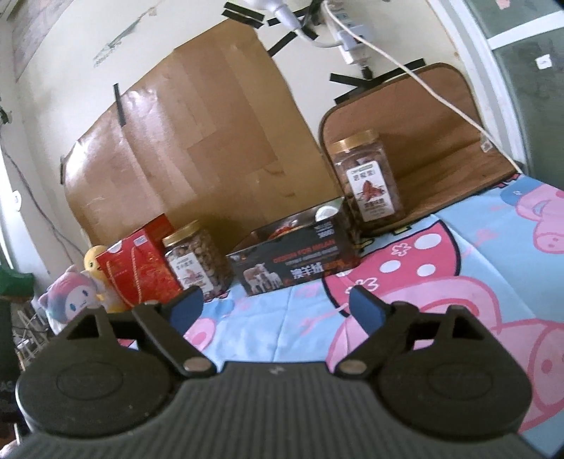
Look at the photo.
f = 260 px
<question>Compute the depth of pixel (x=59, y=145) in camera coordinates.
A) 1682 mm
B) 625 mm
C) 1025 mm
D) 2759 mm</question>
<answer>B) 625 mm</answer>
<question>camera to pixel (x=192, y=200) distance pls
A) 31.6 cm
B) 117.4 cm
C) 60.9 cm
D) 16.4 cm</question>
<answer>C) 60.9 cm</answer>
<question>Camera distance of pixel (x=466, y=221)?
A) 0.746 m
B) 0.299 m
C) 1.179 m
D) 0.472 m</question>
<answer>B) 0.299 m</answer>
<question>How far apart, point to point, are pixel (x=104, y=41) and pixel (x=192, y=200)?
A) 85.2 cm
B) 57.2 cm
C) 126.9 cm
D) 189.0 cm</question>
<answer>B) 57.2 cm</answer>
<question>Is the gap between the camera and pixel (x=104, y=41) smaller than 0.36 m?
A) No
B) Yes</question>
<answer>A) No</answer>
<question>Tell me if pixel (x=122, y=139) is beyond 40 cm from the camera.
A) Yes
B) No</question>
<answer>A) Yes</answer>
